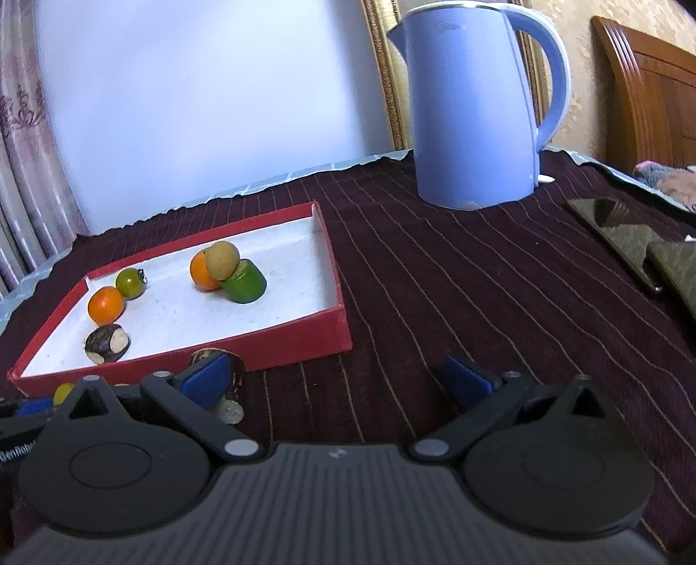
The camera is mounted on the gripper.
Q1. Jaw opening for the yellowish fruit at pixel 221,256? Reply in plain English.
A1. About 2.9 cm across.

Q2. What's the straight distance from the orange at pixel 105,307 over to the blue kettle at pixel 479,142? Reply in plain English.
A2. Straight line: 41.6 cm.

